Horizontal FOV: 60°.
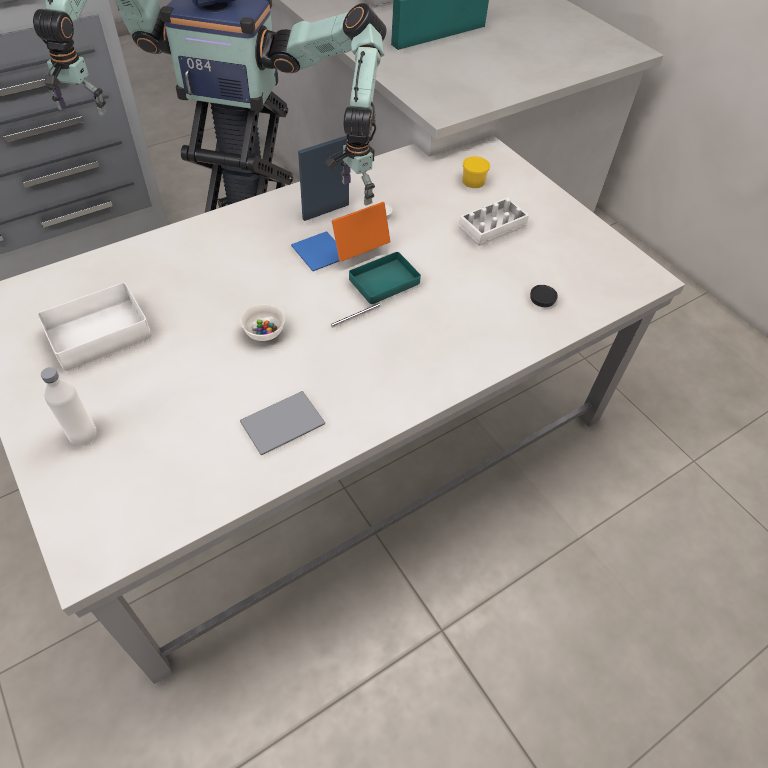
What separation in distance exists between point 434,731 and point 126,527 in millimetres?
1095

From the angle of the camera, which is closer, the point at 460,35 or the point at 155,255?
the point at 155,255

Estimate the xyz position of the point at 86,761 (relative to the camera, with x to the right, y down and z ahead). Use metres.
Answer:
(-0.826, 1.048, 1.842)

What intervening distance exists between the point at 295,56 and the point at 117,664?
1.926m

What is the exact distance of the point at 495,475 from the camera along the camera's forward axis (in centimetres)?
246.7

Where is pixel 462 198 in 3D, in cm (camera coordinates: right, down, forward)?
(26.9, -63.5, 227.0)

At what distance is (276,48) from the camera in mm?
2032

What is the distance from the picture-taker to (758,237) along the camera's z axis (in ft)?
9.212

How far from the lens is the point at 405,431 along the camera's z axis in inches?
65.77

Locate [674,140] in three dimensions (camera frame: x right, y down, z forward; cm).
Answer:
(129.5, -108.6, 295.7)

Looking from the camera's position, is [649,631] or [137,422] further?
[649,631]

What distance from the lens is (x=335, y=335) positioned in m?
1.855

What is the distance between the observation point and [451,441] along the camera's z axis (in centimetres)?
255.2

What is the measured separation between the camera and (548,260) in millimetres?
2091

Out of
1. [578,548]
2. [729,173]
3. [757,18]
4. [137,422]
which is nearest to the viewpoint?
[137,422]

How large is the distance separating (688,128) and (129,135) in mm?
2389

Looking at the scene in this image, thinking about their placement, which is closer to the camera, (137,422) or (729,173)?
(137,422)

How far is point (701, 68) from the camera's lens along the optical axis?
271.6 centimetres

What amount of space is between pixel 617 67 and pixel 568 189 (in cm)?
58.0

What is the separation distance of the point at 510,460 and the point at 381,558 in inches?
24.84

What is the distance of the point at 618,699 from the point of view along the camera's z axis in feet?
6.570

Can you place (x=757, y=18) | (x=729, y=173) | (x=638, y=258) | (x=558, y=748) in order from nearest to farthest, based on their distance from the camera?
(x=558, y=748) → (x=638, y=258) → (x=757, y=18) → (x=729, y=173)

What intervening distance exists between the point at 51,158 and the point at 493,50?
5.984 ft
